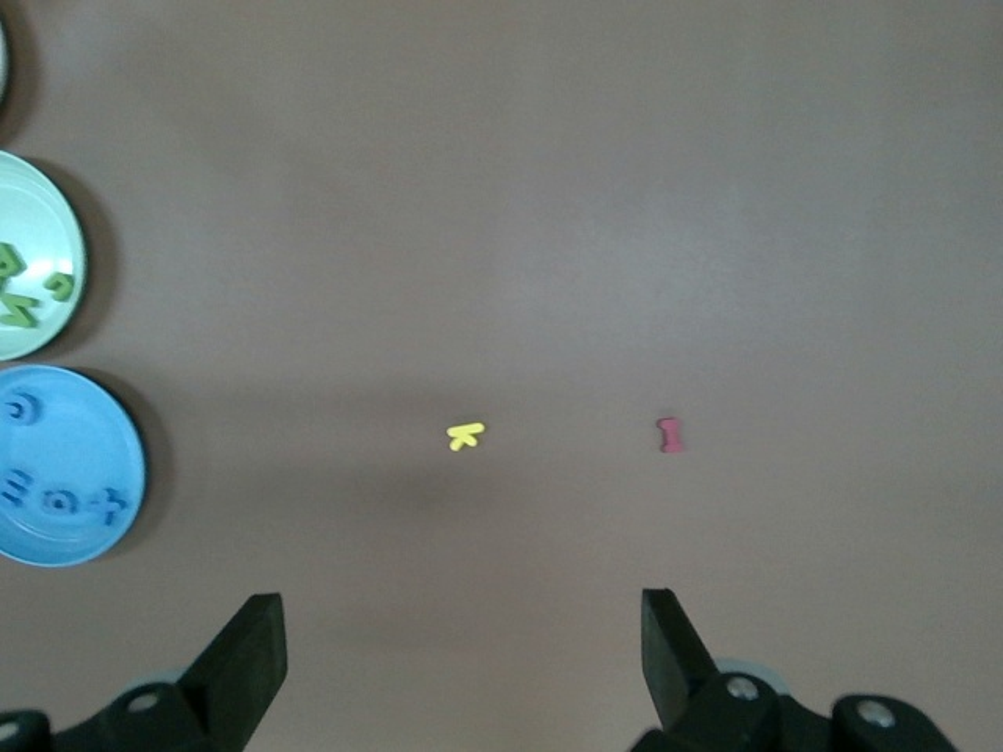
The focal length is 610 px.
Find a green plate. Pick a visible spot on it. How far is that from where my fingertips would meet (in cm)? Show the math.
Where the fingertips would meet: at (464, 599), depth: about 16.4 cm
Green plate: at (43, 259), depth: about 58.1 cm
Forward = object depth - fingertip depth = 58.1 - 16.4 = 41.7 cm
Right of the fingertips: about -43.6 cm
Down from the fingertips: about -17.5 cm
Straight-line distance = sqrt(forward^2 + right^2 + down^2) = sqrt(41.7^2 + (-43.6)^2 + (-17.5)^2) = 62.8 cm
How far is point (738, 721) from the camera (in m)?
0.095
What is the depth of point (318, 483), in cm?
59.2
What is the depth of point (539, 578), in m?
0.588
